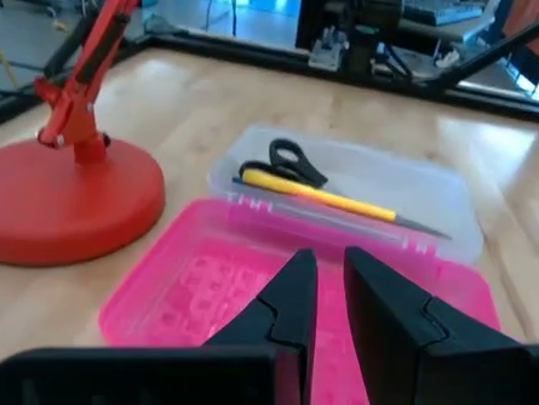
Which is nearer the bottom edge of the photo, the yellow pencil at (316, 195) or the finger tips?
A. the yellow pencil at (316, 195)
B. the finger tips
B
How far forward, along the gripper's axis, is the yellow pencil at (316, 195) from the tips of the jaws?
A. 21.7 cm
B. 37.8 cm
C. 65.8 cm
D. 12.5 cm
A
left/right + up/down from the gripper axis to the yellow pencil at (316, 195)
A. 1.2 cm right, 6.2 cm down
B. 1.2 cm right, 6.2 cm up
A
